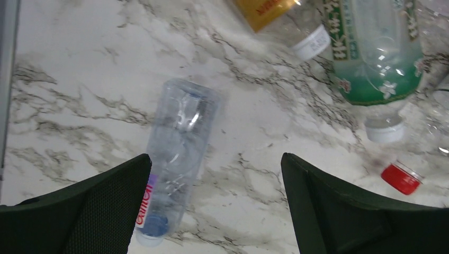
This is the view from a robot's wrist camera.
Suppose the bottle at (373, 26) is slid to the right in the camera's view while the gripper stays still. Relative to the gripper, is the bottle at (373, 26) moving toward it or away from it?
away from it

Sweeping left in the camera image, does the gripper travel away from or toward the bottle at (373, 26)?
away from

